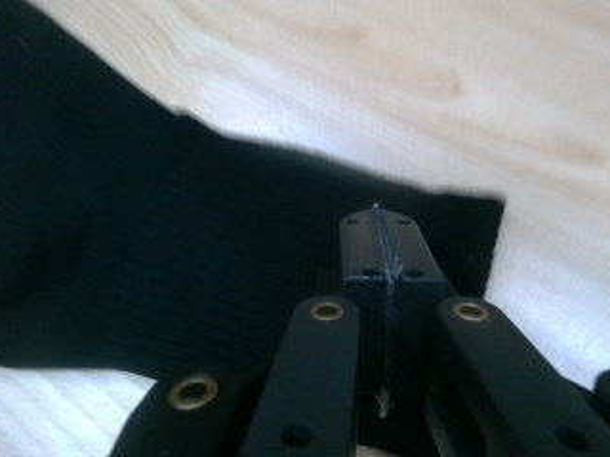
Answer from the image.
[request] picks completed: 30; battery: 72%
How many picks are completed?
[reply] 30 picks
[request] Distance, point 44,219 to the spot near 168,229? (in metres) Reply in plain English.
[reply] I'd say 0.03 m.
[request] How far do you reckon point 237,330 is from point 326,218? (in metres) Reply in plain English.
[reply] It's about 0.03 m.
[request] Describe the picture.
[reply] A black gripper with brass-coloured rings is over a dark piece of fabric lying on a pale wood-grain surface.
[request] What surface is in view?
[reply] A light wood-grain surface
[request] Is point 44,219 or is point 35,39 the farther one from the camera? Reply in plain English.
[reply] Point 35,39 is farther.
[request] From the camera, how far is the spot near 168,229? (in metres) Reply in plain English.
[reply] Close to 0.11 m.
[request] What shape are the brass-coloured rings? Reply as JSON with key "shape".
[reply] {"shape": "round"}
